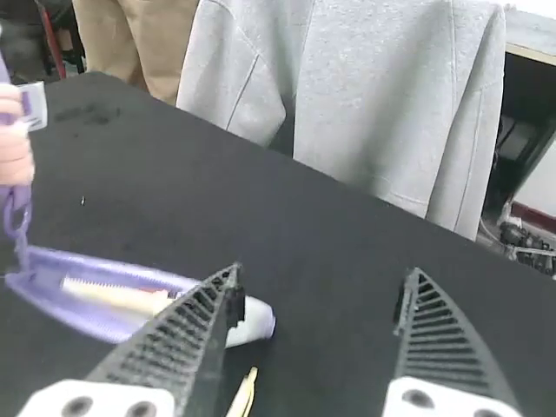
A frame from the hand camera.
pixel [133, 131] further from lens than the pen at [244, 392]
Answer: Yes.
